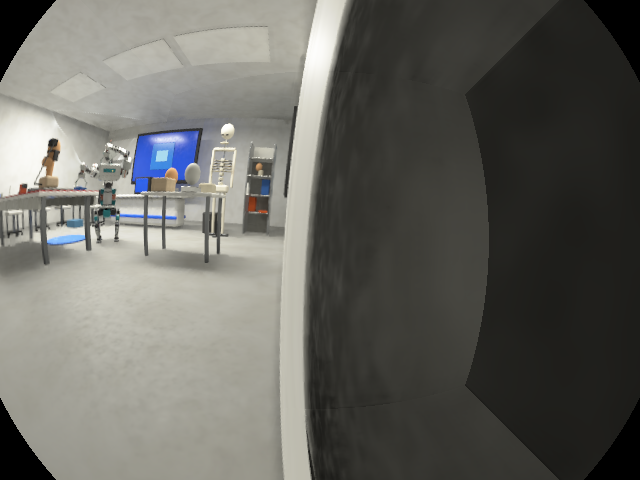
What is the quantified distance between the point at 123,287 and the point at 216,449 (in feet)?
4.727

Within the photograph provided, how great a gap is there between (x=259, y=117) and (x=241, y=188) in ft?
7.652

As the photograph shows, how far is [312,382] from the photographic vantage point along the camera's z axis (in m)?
0.455

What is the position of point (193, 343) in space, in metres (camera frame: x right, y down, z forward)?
(-0.598, 0.490, 0.813)

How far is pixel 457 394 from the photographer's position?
70 millimetres

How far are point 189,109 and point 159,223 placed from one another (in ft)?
11.777

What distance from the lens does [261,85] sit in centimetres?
384.8

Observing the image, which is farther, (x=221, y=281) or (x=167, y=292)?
(x=221, y=281)

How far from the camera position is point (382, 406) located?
134mm

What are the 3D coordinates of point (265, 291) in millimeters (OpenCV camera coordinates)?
(-417, 394, 1579)

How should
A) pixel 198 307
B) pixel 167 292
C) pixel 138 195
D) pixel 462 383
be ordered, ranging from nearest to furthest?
1. pixel 462 383
2. pixel 198 307
3. pixel 167 292
4. pixel 138 195

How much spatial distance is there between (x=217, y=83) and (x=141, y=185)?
9.547ft

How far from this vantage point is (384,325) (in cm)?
15.8

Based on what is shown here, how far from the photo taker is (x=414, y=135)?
0.130 m

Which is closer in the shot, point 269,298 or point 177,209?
point 269,298

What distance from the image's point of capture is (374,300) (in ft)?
0.600

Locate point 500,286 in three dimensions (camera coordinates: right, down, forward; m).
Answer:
(0.072, 0.018, 0.063)

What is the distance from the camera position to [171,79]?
2.982 meters

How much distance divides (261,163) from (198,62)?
2695 millimetres

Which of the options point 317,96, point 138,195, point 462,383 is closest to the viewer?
point 317,96

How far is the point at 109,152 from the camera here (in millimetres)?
1764

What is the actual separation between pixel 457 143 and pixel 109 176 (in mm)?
3857

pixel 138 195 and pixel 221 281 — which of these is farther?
pixel 138 195
